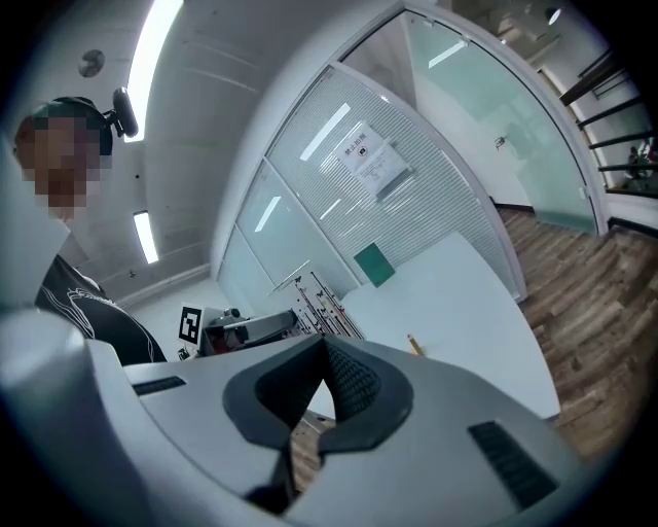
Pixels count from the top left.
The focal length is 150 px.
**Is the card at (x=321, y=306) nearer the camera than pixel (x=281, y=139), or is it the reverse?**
the card at (x=321, y=306)

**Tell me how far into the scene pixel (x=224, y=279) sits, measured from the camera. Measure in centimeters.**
approx. 296.8 cm

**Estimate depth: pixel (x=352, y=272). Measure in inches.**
approx. 53.0 in

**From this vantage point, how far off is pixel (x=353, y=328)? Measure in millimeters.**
approx. 193 mm

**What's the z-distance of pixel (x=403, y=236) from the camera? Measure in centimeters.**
approx. 103.1 cm

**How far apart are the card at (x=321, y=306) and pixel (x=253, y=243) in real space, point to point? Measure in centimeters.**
approx. 205.4 cm

